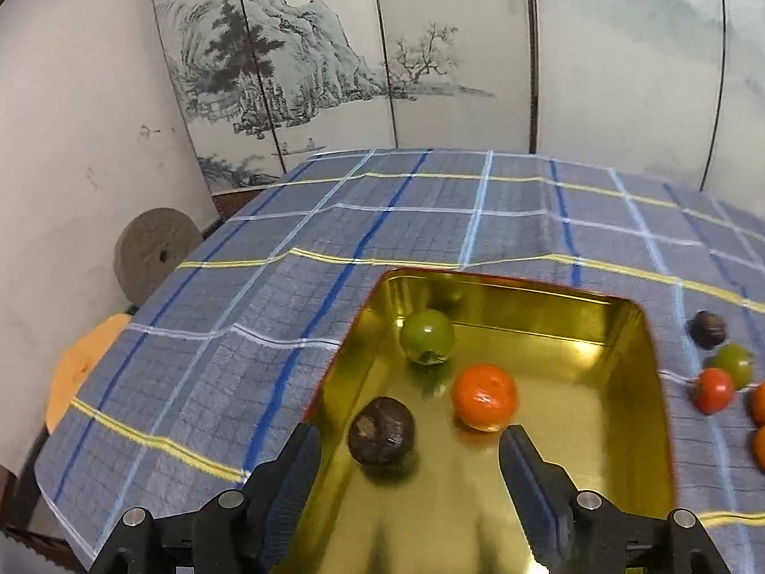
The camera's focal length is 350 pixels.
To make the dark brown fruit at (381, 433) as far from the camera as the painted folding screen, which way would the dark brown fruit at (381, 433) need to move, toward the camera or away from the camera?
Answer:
away from the camera
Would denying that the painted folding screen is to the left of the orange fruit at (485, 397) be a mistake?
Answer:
yes
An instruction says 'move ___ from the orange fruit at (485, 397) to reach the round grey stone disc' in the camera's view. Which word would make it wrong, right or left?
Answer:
right
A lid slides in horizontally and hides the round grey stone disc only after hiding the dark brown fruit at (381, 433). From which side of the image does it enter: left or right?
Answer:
right
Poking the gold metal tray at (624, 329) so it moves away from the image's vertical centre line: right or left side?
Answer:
left
